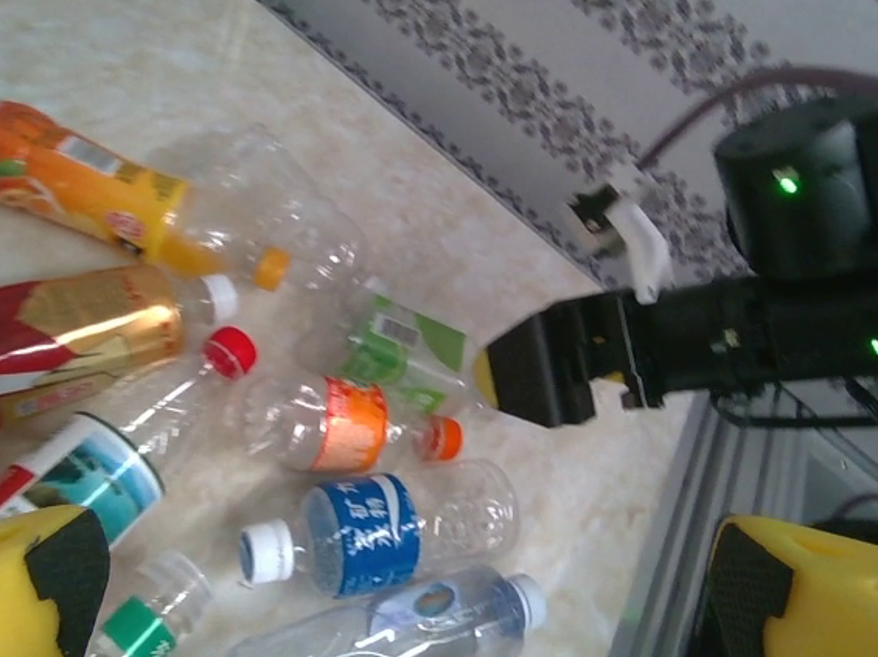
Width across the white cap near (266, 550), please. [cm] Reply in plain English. Measured across, the white cap near (266, 550) comes to 2.8 cm.
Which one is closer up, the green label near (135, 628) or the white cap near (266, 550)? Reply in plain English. Weighing the green label near (135, 628) against the white cap near (266, 550) for camera distance, the nearer is the green label.
